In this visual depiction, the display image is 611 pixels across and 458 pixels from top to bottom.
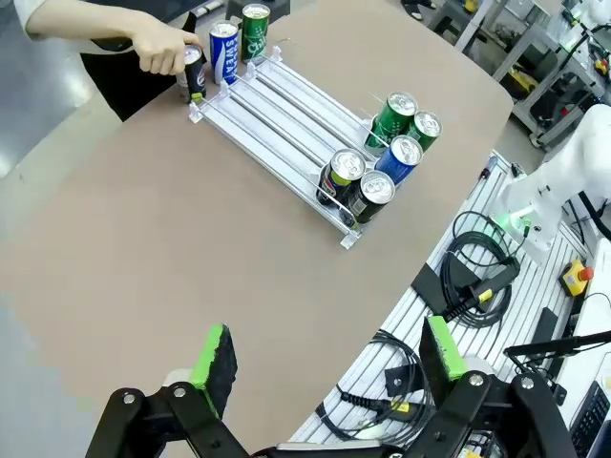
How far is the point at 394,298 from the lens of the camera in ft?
1.842

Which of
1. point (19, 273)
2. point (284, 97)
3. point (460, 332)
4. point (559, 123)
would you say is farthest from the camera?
point (559, 123)

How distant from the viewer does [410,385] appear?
2.087ft

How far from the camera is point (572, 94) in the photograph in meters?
1.753

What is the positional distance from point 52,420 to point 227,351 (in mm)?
1560

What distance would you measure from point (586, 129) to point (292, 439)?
2.929 feet

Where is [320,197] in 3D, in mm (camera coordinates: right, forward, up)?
(25, 571, 59)

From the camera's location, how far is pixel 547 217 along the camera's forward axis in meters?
0.738

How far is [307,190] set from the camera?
0.585 m

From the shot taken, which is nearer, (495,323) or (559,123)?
(495,323)

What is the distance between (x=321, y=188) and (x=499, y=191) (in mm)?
615

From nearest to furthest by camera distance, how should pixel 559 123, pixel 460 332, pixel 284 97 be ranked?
pixel 284 97 → pixel 460 332 → pixel 559 123

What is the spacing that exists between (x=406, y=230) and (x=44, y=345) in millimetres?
663

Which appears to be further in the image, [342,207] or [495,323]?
[495,323]

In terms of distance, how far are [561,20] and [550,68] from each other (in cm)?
38.8

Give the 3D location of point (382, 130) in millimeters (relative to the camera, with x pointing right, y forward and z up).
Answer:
(132, 563, 175)

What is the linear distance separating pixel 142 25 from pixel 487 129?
2.508 ft

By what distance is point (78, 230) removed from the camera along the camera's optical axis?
50.1 centimetres

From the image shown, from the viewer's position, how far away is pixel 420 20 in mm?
2207

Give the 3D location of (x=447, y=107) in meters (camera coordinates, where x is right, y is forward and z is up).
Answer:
(0.334, 0.730, 0.295)

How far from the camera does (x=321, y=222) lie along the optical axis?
22.86 inches

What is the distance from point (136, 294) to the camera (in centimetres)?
49.1

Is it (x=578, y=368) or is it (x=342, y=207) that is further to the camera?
(x=578, y=368)
